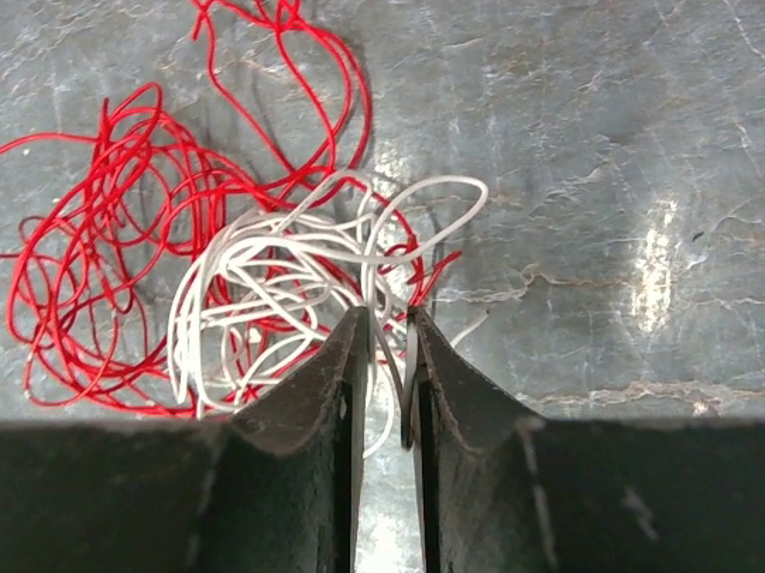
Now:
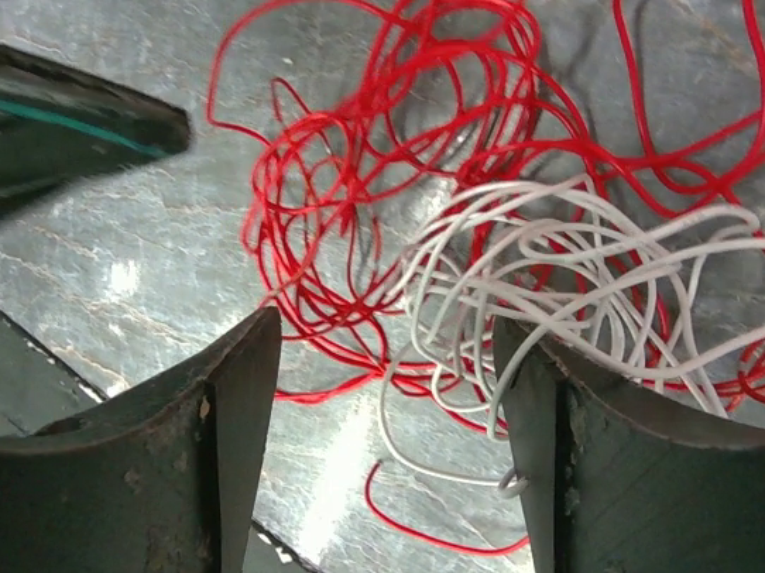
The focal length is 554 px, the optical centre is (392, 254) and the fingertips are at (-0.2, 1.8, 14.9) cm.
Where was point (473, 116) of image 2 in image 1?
[180, 194]
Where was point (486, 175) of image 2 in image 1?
[204, 233]
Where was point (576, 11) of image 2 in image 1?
[217, 100]
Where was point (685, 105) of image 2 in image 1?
[301, 135]
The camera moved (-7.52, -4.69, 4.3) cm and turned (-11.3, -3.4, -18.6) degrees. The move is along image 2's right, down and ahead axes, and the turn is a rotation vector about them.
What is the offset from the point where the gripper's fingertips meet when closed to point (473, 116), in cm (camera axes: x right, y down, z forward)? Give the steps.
In image 1: (180, 194)
Lens distortion: small
With the camera's turn undone = (180, 194) rotated by (11.3, 3.4, 18.6) degrees = (255, 21)
Disparity in x = 255 - 473 = -218 px
Pixels from centre = 255 - 392 = -137 px
Depth = (focal length * move right - pixels from centre * move ahead) / disparity = (554 * (-7.52) - (-137) * 4.3) / (-218) = (-4166.08 - (-589.1)) / (-218) = -3576.98 / (-218) = 16.4 cm
Right of the camera = (x - centre x) * depth / focal length = (473 - 392) * 16.4 / 554 = 2.4 cm
Down from the camera = (y - centre y) * depth / focal length = (116 - 254) * 16.4 / 554 = -4.1 cm
Offset = (right, down, depth) - fingertips = (2.4, -4.1, 16.4) - (-0.2, 1.8, 14.9) = (2.6, -5.9, 1.5) cm
Between the fingers? no
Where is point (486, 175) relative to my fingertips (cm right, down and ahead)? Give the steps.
In image 1: (204, 233)
Lens distortion: small
With the camera's turn undone = (204, 233) rotated by (11.3, 3.4, 18.6) degrees = (268, 69)
Disparity in x = 268 - 486 = -218 px
Pixels from centre = 268 - 392 = -124 px
Depth = (focal length * move right - pixels from centre * move ahead) / disparity = (554 * (-7.52) - (-124) * 4.3) / (-218) = (-4166.08 - (-533.2)) / (-218) = -3632.88 / (-218) = 16.7 cm
Right of the camera = (x - centre x) * depth / focal length = (486 - 392) * 16.7 / 554 = 2.8 cm
Down from the camera = (y - centre y) * depth / focal length = (175 - 254) * 16.7 / 554 = -2.4 cm
Offset = (right, down, depth) - fingertips = (2.8, -2.4, 16.7) - (-0.2, 1.8, 14.9) = (3.0, -4.2, 1.8) cm
Between the fingers? no
